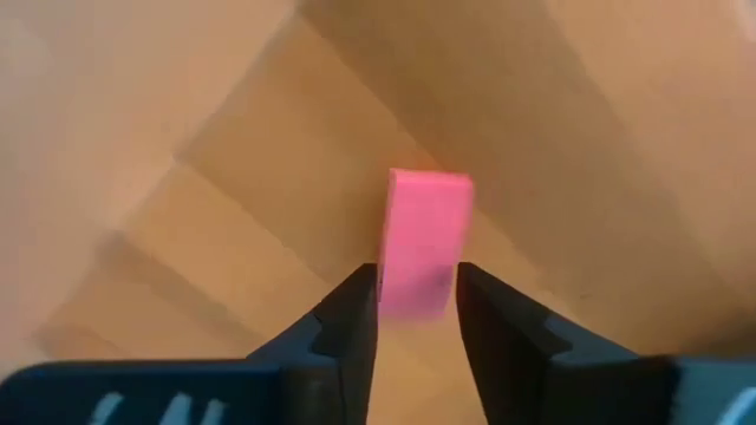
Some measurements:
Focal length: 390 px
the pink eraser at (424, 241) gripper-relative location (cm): right 0.0, up 1.2 and back 0.1
